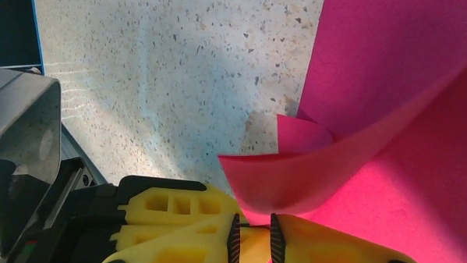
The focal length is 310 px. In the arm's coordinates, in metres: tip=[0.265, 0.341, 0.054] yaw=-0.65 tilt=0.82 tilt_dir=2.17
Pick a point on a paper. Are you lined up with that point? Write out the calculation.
Paper: pixel (409, 15)
Spot straight below the gripper: (322, 188)
Error right in the image ≈ 0.024 m
Error up in the image ≈ 0.063 m
Image right, in the arm's axes = (cos(yaw), sin(yaw)) = (cos(-0.65), sin(-0.65)) = (0.796, -0.605)
Image up, in the arm's axes = (-sin(yaw), cos(yaw)) = (0.605, 0.796)
Move = error right × image right + error up × image up = 0.024 × (0.796, -0.605) + 0.063 × (0.605, 0.796) = (0.057, 0.036) m
Target = tip + move = (0.265, 0.341) + (0.057, 0.036) = (0.322, 0.377) m
Distance to move = √(0.057² + 0.036²) = 0.067 m
Lined up (within 0.02 m)? 0.067 ≥ 0.02, so no
